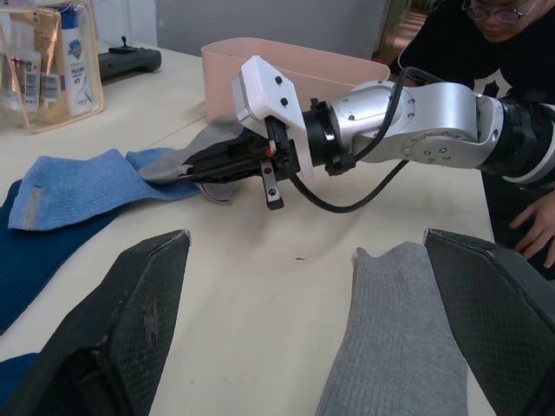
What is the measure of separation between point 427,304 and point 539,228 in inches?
18.27

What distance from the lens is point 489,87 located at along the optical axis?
86.5cm

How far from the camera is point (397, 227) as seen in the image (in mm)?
323

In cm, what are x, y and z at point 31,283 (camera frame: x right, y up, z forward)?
(-16.1, -5.0, 22.5)

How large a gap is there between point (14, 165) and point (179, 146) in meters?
0.164

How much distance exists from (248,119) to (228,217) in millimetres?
112

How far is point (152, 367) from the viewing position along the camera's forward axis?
2.78 inches

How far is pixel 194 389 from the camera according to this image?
0.183m

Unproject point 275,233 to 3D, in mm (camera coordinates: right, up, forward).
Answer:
(-1, -22, 295)

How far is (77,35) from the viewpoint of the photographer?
406 mm

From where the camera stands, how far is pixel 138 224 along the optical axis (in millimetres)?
286

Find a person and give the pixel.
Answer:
[486, 52]

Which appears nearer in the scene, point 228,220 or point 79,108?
point 228,220

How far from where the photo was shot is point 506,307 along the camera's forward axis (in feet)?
0.216

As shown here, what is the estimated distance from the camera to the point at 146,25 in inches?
33.63

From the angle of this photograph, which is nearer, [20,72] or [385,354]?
[385,354]

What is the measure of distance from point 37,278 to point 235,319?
136mm

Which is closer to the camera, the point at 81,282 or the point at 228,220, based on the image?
the point at 81,282
